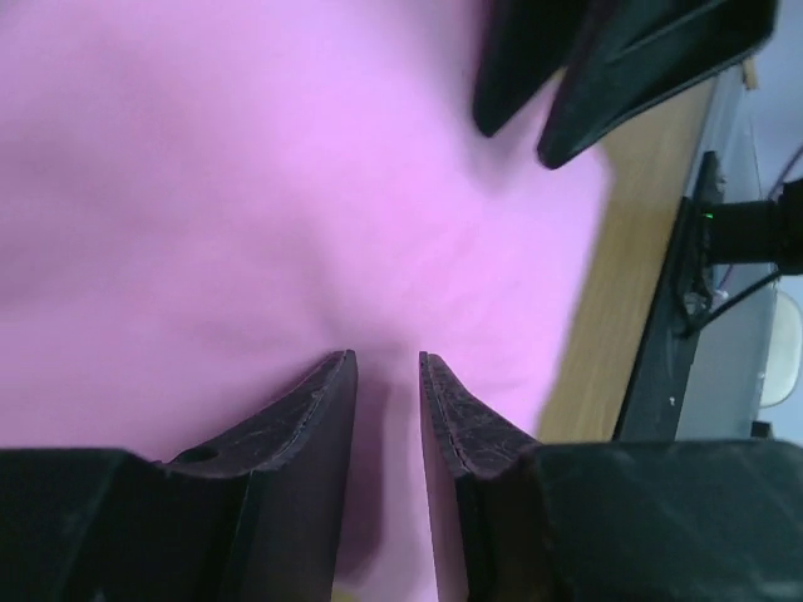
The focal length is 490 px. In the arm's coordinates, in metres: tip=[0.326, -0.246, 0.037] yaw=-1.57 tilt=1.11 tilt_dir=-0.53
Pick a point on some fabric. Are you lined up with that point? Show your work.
Fabric: at (252, 187)
Going straight down, the gripper lands at: (356, 358)
Offset right in the picture: about -0.038 m
Offset up in the picture: about 0.048 m
Picture right, in the arm's axes = (cos(yaw), sin(yaw)) = (cos(-1.57), sin(-1.57)) = (0.001, -1.000)
Picture up, in the arm's axes = (-sin(yaw), cos(yaw)) = (1.000, 0.001)
Move = offset right * picture right + offset up * picture up = -0.038 * (0.001, -1.000) + 0.048 * (1.000, 0.001) = (0.048, 0.038) m
Target = tip + move = (0.326, -0.246) + (0.048, 0.038) = (0.374, -0.208) m
Length of the move = sqrt(0.048^2 + 0.038^2) = 0.061 m
Lined up (within 0.02 m)? 0.061 >= 0.02, so no
